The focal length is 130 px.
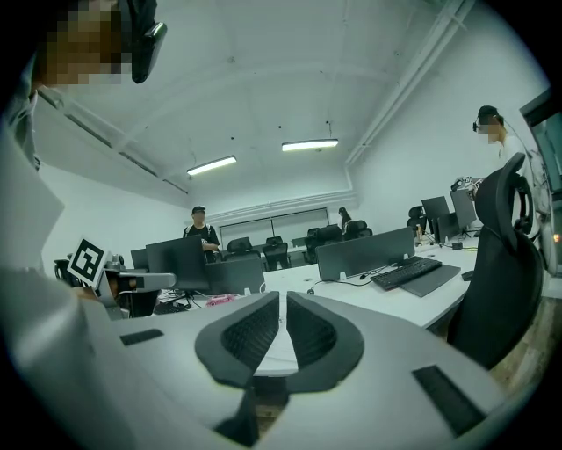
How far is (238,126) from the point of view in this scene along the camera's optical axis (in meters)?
2.270

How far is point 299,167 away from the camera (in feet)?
11.736

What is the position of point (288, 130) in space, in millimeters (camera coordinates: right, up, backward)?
(116, 2124, -2586)

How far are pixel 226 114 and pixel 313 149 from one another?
2302mm

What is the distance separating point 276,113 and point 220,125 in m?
1.123

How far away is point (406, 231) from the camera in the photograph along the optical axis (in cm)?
79.8

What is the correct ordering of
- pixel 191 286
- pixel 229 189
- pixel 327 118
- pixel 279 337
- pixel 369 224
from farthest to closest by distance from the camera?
pixel 229 189 > pixel 369 224 > pixel 327 118 > pixel 191 286 > pixel 279 337

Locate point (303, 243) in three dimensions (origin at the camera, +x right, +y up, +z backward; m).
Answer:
(0.555, -0.485, -3.624)

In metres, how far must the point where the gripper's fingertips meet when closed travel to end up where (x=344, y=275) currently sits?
0.855

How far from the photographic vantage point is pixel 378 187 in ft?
8.674

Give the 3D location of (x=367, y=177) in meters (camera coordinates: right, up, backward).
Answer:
(2.130, 1.245, -2.938)

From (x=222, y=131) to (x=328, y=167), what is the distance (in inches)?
113.32

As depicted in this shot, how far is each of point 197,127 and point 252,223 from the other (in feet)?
9.411

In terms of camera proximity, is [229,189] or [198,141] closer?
[198,141]

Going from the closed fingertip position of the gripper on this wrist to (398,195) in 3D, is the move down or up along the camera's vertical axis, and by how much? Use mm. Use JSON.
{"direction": "up", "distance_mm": 653}

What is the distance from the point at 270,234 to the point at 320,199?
1.781 metres

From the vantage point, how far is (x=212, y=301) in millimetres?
721

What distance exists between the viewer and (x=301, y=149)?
322.8 cm

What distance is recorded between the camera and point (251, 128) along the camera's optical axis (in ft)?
7.881

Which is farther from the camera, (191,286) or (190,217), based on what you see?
(190,217)

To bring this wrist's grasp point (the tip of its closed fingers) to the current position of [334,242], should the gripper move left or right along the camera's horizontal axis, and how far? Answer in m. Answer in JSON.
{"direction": "right", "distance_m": 0.676}

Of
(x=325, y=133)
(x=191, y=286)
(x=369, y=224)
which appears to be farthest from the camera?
(x=369, y=224)

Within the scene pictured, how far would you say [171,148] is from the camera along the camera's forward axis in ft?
7.577

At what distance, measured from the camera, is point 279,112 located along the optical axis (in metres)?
2.120

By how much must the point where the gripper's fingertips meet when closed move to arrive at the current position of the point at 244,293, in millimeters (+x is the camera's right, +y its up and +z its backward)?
(-259, -407, -737)

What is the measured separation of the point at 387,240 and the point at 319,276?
1.907ft

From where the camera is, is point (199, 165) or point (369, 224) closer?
point (199, 165)
